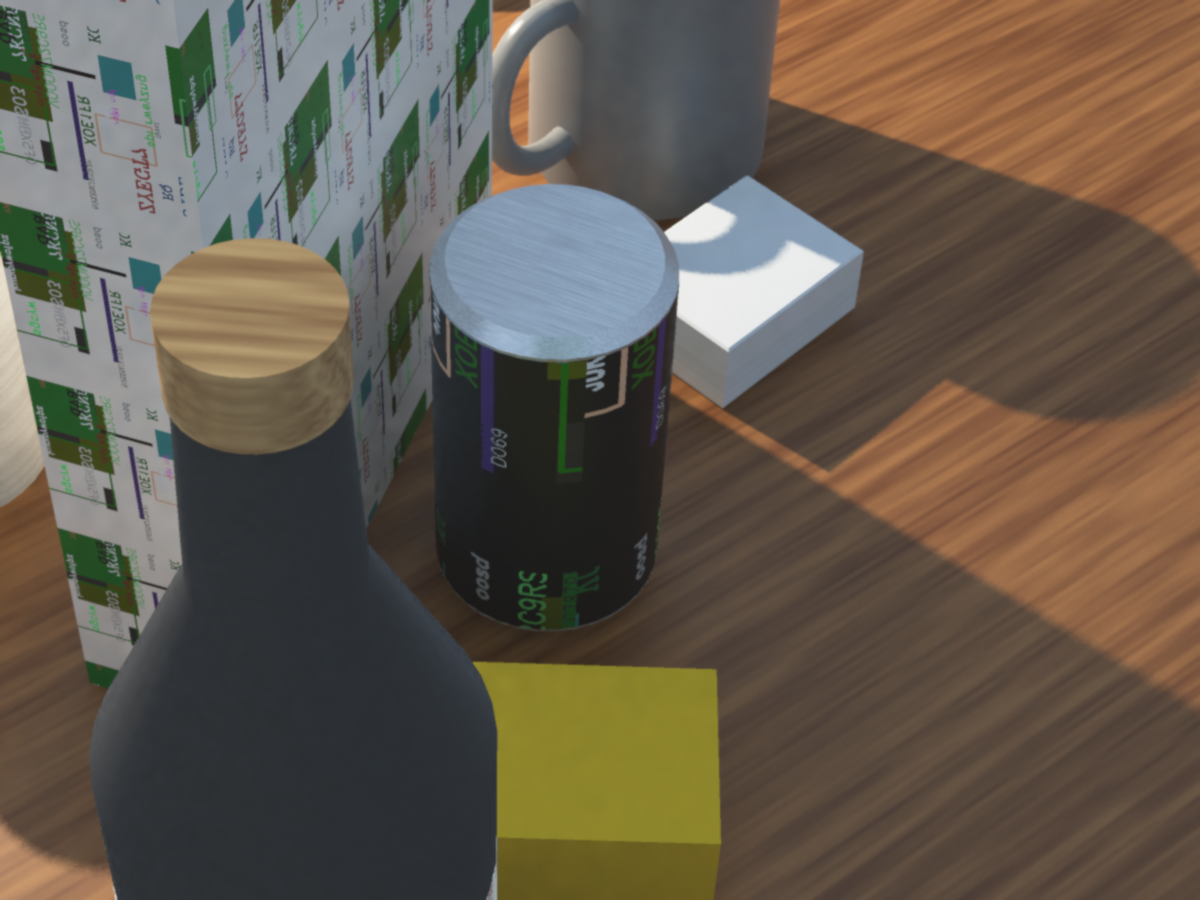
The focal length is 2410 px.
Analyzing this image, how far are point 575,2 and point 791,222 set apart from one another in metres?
0.100

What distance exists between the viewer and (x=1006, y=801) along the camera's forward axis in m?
0.670

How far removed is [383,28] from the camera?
0.619 meters

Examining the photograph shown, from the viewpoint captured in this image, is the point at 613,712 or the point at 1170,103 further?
the point at 1170,103

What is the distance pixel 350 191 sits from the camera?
62.7 centimetres

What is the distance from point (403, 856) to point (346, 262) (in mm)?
245

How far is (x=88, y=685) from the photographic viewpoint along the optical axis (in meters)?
0.686

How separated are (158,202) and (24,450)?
0.707 ft

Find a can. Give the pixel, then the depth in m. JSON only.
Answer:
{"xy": [550, 402], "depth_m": 0.626}

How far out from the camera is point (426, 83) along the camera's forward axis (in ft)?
2.193

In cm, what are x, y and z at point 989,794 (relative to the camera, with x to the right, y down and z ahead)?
(10.9, 9.6, 67.2)

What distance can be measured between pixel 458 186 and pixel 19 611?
0.593 feet

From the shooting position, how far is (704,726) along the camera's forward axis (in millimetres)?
636

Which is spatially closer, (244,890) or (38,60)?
(244,890)

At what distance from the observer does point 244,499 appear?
1.237 feet

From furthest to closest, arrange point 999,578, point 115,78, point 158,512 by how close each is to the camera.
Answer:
point 999,578 → point 158,512 → point 115,78

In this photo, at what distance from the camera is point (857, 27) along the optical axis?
0.897 m

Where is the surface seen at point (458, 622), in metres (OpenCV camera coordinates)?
(-0.041, 0.051, 0.705)
